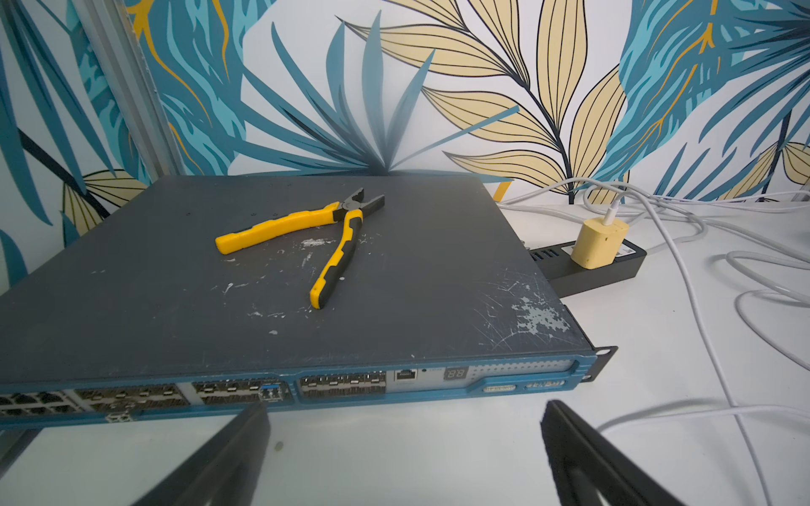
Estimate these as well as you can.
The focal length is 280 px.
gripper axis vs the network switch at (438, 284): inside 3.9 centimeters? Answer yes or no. no
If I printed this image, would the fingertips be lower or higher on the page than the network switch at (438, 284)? lower
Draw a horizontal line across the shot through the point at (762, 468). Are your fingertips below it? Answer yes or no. no
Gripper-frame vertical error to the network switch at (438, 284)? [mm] down: 47
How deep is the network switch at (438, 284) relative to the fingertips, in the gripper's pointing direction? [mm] 145
